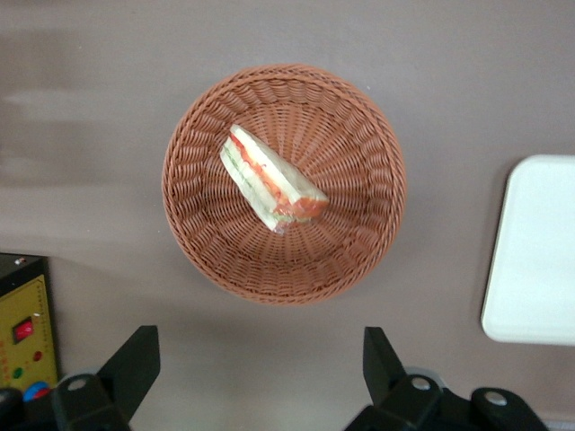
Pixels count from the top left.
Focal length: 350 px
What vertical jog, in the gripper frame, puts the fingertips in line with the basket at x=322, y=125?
The TCP, moving up or down in the end effector's frame to center on the basket at x=322, y=125, needs to go 12.4 centimeters up.

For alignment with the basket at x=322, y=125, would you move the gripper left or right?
Right for the basket at x=322, y=125.

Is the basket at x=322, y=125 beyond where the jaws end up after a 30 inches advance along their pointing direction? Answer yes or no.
No.

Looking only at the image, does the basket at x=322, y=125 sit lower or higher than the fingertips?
In the image, the basket at x=322, y=125 appears higher than the fingertips.

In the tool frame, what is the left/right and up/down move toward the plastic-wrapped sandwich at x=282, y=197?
Move the gripper 0.6 centimeters right and 4.4 centimeters up.

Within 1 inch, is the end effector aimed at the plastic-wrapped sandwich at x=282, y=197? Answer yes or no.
No.

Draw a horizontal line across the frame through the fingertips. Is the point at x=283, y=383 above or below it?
The point at x=283, y=383 appears below the fingertips in the frame.

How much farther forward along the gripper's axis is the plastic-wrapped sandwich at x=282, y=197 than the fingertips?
About 19.4 centimeters along the axis.

